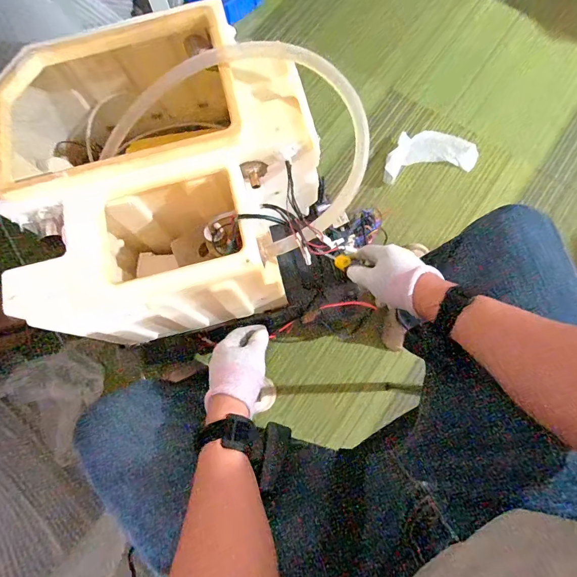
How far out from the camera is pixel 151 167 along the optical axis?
0.420 meters

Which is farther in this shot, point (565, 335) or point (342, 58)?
point (342, 58)

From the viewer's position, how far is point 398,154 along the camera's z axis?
1.042m

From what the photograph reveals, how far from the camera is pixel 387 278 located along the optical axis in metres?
0.446

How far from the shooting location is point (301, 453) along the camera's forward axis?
1.343 ft

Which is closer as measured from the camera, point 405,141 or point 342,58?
point 405,141

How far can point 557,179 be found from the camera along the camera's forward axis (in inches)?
40.80

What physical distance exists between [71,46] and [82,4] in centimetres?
67.5

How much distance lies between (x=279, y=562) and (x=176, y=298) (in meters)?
0.274

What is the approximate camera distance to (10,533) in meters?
0.611

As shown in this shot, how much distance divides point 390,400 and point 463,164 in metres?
0.697

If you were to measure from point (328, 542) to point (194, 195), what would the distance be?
40.9 cm

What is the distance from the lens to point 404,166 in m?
1.047

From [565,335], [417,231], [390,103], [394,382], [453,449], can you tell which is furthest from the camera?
[390,103]

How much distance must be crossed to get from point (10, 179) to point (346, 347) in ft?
2.445

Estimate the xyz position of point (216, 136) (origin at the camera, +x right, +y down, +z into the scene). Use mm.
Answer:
(-83, -176, 418)

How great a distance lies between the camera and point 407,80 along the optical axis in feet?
3.743

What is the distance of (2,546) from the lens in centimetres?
58.2

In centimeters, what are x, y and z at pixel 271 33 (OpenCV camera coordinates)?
(-5.8, -87.8, 124.3)

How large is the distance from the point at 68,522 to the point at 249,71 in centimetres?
84.4

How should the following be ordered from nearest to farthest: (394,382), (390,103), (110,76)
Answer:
(110,76) → (394,382) → (390,103)

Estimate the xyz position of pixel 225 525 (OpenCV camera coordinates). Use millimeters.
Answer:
(-56, 210, 321)

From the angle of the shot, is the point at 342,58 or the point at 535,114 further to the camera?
the point at 342,58
